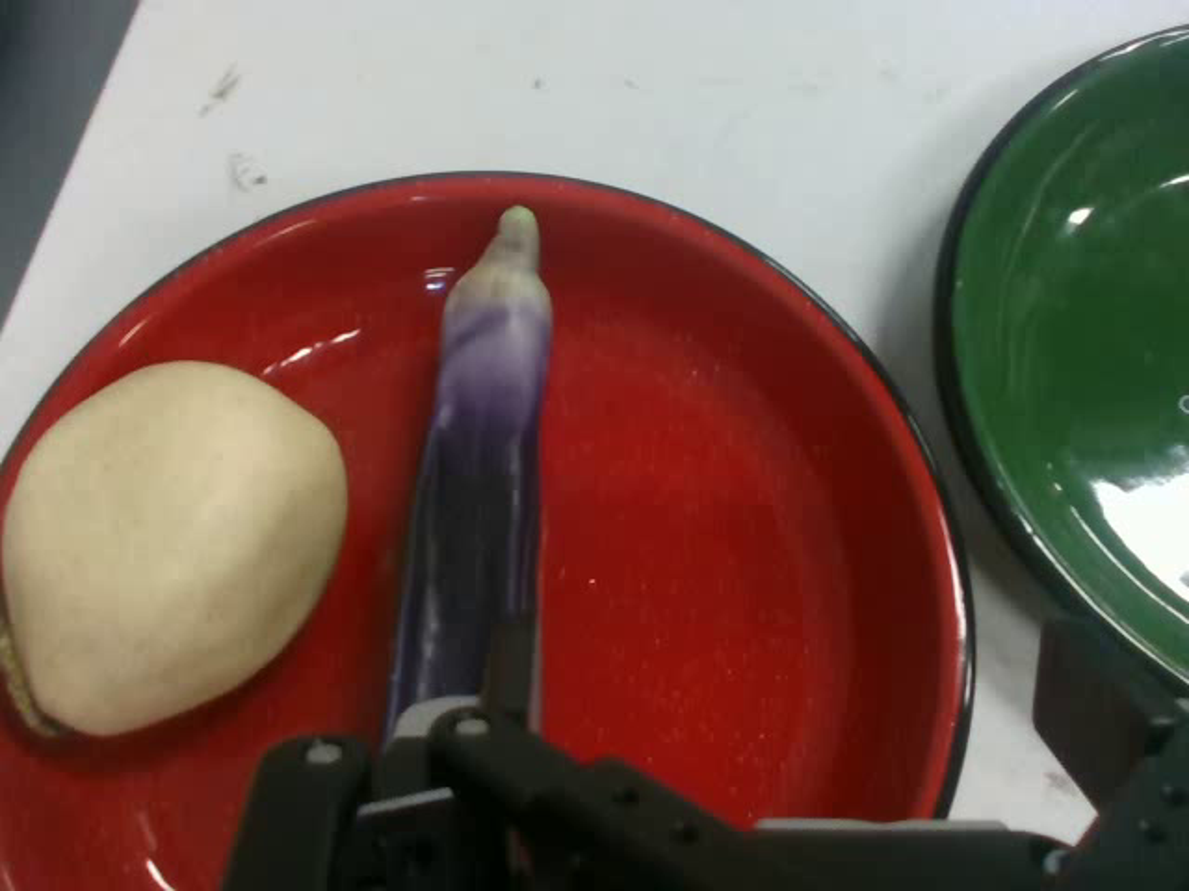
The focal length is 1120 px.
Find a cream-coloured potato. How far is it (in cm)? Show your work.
Location: (164, 539)
Opposite edges: (112, 382), (232, 690)
Size in the image = sqrt((232 - 112)^2 + (690 - 382)^2) = 331 px
Real size: about 7.9 cm
Depth = focal length * real size / size in the image = 1120 * 7.9 / 331 = 26.7 cm
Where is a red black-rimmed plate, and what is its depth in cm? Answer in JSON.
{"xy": [744, 559], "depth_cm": 30.3}
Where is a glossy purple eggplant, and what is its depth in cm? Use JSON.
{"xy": [474, 539], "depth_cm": 27.6}
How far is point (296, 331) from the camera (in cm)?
33.1
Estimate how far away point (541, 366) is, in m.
0.30
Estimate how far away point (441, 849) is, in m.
0.12
